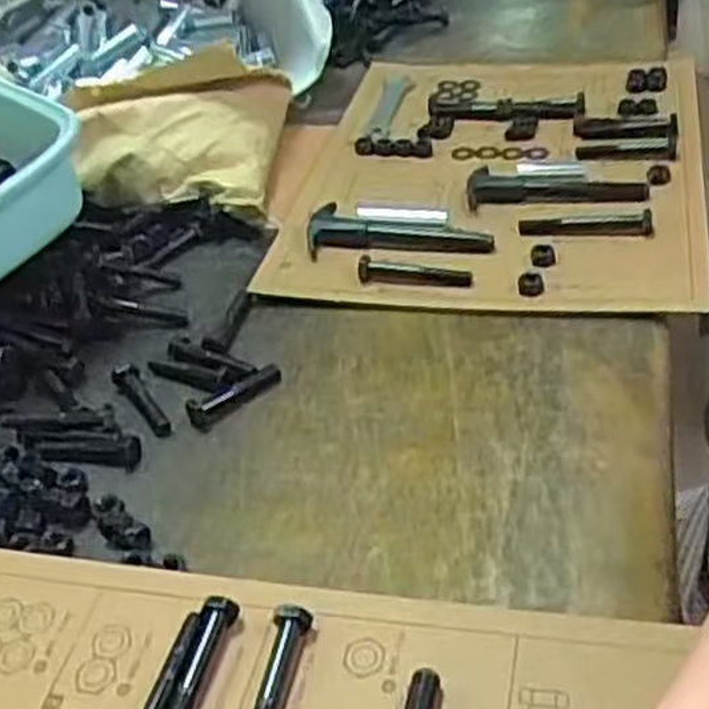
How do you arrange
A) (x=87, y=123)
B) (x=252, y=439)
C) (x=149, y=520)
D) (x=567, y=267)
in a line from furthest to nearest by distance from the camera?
1. (x=87, y=123)
2. (x=567, y=267)
3. (x=252, y=439)
4. (x=149, y=520)

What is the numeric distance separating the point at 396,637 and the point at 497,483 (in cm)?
11.6

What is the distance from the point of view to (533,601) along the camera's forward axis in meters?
0.42

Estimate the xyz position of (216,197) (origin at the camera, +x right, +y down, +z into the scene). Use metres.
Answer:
(-0.103, -0.118, 0.712)

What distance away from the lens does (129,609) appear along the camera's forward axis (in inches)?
16.88

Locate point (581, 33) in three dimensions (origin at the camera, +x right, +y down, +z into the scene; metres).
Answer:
(0.258, -0.364, 1.058)

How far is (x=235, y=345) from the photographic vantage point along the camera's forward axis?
59.2 centimetres

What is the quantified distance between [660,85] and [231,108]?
379 mm

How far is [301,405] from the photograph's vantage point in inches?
21.77

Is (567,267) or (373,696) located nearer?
(373,696)

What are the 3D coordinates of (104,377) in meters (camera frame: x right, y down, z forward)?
(-0.156, 0.015, 0.595)

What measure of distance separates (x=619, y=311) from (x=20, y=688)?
1.276 feet

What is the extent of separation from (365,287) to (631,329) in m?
0.17

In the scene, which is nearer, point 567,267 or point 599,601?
point 599,601

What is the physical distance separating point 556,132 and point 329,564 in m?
0.48

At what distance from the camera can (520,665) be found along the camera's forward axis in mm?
372

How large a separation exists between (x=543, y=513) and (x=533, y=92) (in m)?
0.50

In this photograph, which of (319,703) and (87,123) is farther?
(87,123)

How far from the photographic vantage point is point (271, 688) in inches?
15.15

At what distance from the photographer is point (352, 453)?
0.51 meters

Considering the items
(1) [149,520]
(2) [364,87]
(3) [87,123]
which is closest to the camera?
(1) [149,520]

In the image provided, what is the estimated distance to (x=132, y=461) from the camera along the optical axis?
1.737 ft

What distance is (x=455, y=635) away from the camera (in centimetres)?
38.9
